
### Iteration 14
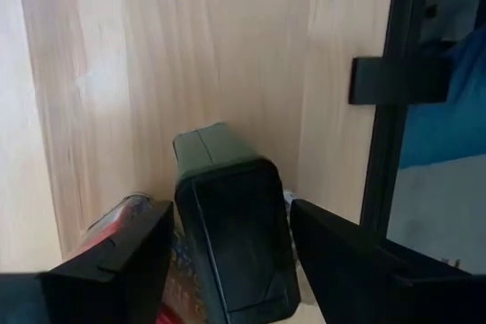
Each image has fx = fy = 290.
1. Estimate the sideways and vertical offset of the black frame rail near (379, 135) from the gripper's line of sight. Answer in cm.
9.3cm right, then 1.4cm up.
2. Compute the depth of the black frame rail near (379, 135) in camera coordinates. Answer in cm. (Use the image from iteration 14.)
16.8cm.
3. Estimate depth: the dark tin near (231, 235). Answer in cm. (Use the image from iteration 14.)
8.4cm.

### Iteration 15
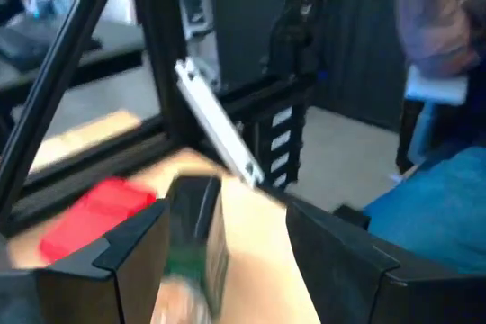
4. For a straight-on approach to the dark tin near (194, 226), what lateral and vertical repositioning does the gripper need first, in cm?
1.4cm left, then 2.9cm down.

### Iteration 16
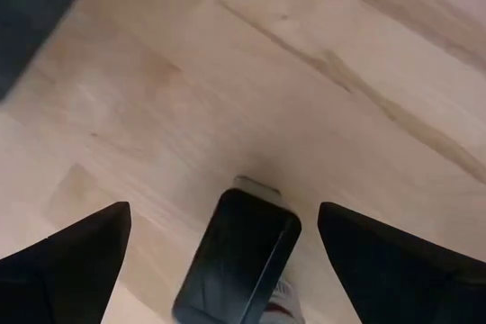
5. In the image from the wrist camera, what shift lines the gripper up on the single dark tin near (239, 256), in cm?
0.4cm right, then 1.2cm down.

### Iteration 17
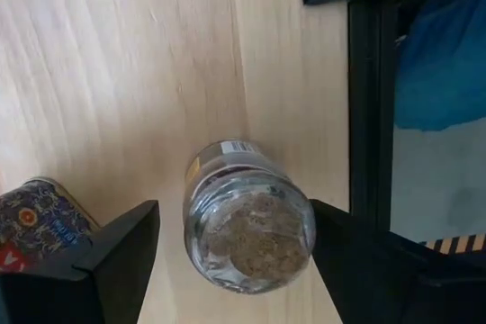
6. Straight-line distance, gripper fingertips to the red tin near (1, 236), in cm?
7.8cm.
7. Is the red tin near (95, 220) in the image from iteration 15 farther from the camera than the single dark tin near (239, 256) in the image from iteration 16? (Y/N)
Y.
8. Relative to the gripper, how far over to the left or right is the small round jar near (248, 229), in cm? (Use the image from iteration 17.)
0.3cm right.
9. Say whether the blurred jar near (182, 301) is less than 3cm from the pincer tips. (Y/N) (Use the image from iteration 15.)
N.
